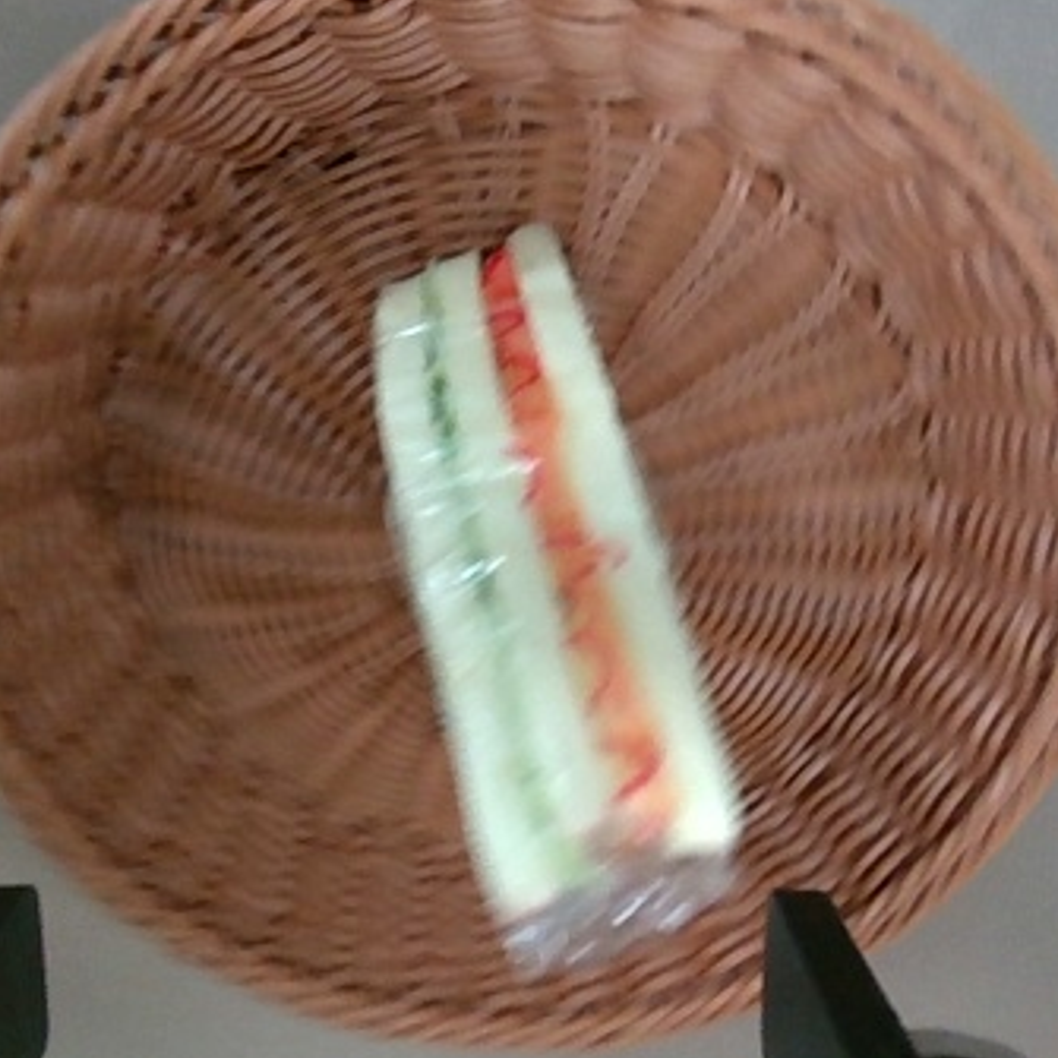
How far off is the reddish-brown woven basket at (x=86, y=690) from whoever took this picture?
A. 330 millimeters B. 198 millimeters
A.
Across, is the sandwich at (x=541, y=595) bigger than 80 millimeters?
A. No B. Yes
A.
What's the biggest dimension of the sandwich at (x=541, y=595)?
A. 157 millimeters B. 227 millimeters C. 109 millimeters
A.
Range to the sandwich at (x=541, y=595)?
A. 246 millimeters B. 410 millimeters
A.
